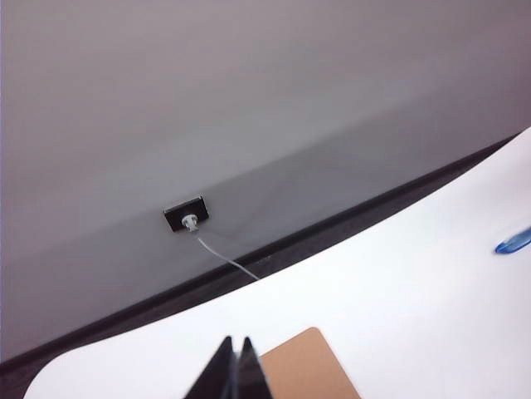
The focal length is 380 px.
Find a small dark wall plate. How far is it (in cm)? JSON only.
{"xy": [194, 207], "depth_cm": 83.4}
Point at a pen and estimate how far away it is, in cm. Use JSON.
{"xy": [517, 238], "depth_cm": 41.3}
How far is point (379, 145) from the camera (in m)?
0.975
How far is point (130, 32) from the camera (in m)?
0.506
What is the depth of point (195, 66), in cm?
58.4
